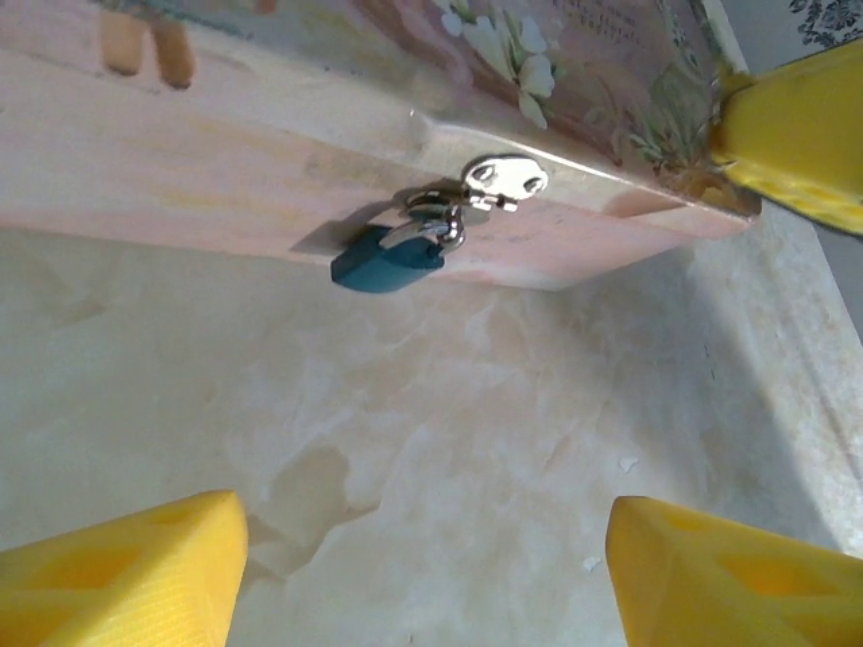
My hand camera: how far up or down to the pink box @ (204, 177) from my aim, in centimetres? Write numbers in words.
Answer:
Up by five centimetres
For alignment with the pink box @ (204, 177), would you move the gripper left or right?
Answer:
Left
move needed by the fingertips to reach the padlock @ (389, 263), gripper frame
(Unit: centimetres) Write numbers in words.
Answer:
Left by one centimetre / up by two centimetres / forward by seven centimetres
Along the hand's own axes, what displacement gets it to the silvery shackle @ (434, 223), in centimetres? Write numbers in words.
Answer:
Right by zero centimetres / up by four centimetres / forward by six centimetres
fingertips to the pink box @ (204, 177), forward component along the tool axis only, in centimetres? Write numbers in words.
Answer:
Four centimetres
